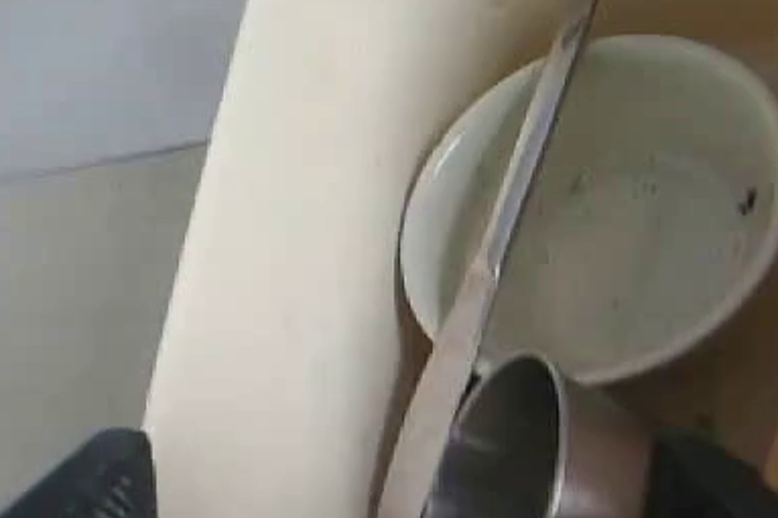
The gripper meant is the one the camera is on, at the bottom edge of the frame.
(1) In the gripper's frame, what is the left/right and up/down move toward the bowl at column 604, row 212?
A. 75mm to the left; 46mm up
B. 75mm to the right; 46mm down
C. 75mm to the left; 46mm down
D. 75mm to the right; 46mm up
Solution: B
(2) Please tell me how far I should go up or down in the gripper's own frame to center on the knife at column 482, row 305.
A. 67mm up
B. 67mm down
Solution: B
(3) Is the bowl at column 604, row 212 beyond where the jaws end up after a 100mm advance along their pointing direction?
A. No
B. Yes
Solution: B
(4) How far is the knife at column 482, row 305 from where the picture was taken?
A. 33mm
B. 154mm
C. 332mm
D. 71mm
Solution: C
